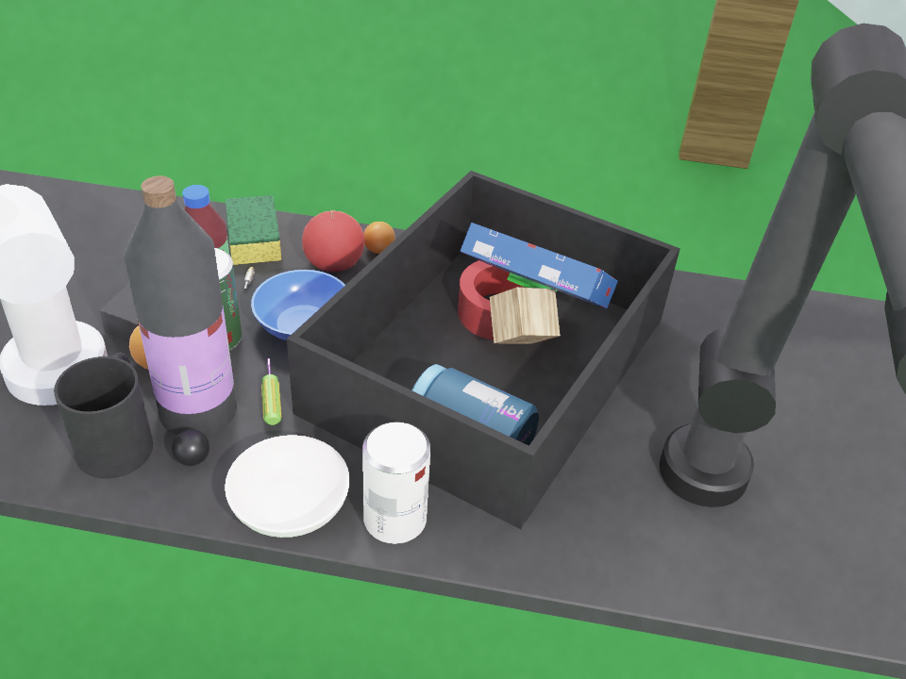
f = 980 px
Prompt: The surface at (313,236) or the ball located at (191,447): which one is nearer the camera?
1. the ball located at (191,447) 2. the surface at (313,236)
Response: 1.

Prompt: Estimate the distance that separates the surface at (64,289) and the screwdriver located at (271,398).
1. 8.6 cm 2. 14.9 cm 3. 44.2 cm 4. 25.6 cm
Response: 4.

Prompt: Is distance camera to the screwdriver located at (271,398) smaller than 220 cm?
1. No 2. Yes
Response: 2.

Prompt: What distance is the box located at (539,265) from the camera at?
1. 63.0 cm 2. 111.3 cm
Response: 2.

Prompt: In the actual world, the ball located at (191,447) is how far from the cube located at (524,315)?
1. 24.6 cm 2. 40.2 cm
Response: 2.

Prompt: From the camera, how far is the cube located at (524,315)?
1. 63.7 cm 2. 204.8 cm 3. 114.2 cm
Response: 3.

